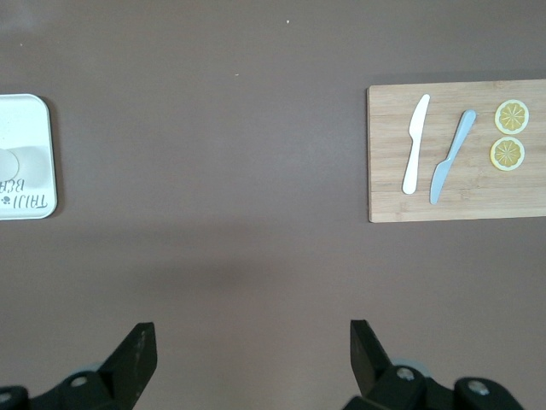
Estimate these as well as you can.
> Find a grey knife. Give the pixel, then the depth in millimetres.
(x=452, y=156), 573 millimetres
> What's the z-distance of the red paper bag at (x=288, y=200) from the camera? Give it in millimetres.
I can't see the red paper bag here.
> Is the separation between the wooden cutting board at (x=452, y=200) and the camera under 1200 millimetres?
Yes.
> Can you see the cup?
No.
